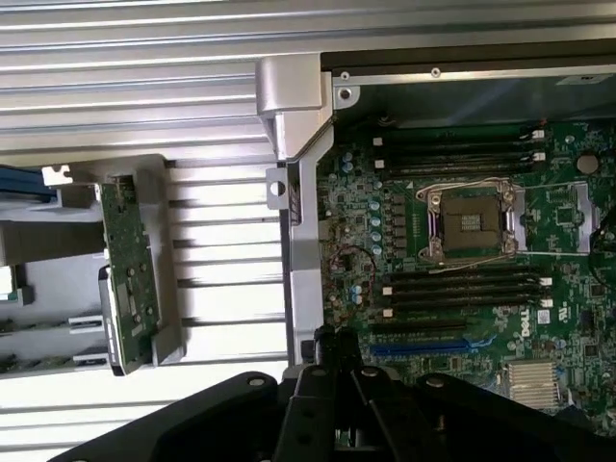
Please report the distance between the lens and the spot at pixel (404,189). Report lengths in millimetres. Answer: Approximately 356 mm.
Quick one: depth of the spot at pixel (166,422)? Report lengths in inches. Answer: Somewhere near 3.2 in.
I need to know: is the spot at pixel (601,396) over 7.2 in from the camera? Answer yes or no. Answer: yes
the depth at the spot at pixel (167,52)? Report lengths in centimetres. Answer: Close to 37.0 cm.
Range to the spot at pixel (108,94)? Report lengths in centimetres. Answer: I'd estimate 37.3 cm.
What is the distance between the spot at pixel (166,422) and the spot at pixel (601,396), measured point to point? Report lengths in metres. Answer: Around 0.434 m, point to point.
